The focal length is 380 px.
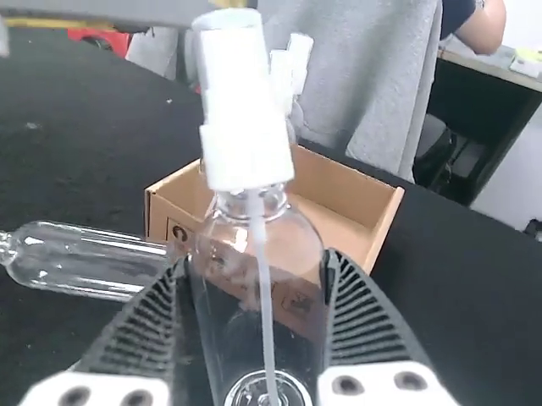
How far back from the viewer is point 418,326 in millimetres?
279

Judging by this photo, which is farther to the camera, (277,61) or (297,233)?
(277,61)

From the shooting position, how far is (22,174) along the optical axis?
315 millimetres

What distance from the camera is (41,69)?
477 mm

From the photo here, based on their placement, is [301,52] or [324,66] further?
[324,66]

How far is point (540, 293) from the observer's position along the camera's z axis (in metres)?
0.34

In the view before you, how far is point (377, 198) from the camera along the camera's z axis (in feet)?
1.20

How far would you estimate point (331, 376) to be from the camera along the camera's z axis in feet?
0.26

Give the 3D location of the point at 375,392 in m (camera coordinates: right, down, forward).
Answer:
(0.021, 0.038, 0.075)

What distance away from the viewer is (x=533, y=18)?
1.70 m

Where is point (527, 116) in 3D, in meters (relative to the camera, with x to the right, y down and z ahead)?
(1.132, -0.357, 1.675)

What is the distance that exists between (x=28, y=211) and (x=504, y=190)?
1813mm

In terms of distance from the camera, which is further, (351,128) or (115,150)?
(351,128)

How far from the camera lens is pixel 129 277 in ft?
0.77

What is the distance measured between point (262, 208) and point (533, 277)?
35.4cm

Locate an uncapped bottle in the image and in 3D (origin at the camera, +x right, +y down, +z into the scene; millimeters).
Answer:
(80, 252), at (-109, 32, 227)

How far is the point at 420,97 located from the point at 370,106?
0.262ft

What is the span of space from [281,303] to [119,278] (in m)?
0.15

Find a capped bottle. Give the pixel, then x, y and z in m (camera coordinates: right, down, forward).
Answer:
(255,245), at (-0.003, 0.014, 0.112)
